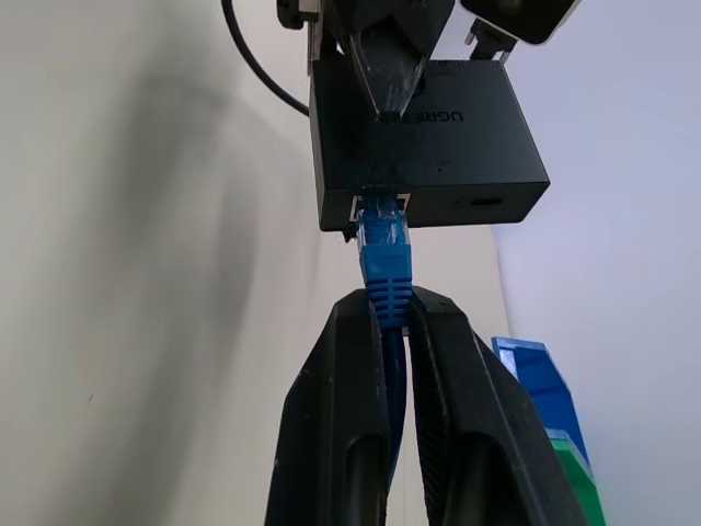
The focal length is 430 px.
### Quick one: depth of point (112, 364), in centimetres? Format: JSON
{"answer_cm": 17.2}

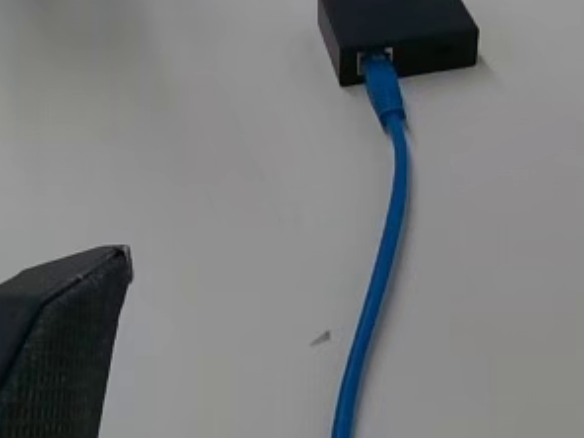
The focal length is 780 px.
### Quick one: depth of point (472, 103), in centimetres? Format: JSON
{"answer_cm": 28.2}

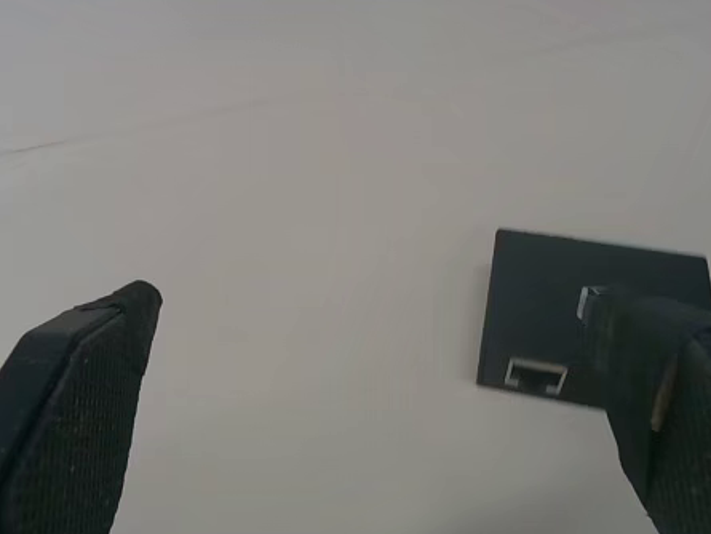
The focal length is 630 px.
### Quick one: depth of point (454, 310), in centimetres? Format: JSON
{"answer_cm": 19.9}

